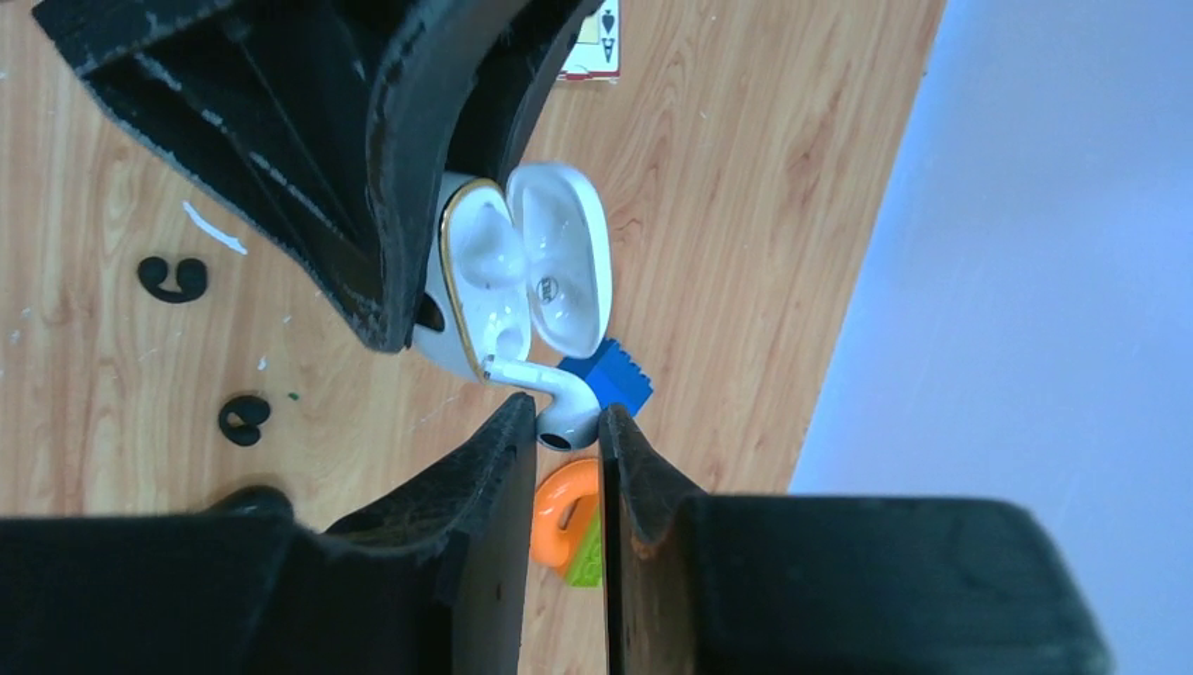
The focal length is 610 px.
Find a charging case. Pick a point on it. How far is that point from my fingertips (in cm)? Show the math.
Where the fingertips would meet: pixel (566, 407), depth ≈ 14.9 cm
Charging case: pixel (519, 267), depth ≈ 12.9 cm
Ahead = object depth - fingertip depth = 12.9 - 14.9 = -2.0 cm
Right of the fingertips ≈ -0.9 cm
Down from the fingertips ≈ -3.2 cm
Straight-line distance = sqrt(ahead^2 + right^2 + down^2) = sqrt((-2.0)^2 + (-0.9)^2 + (-3.2)^2) = 3.9 cm
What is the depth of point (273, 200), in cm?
12.5
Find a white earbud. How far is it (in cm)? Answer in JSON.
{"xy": [564, 425], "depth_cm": 13.8}
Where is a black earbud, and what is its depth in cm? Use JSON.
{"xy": [155, 267], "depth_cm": 26.4}
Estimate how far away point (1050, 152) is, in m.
0.541
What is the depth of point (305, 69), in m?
0.094
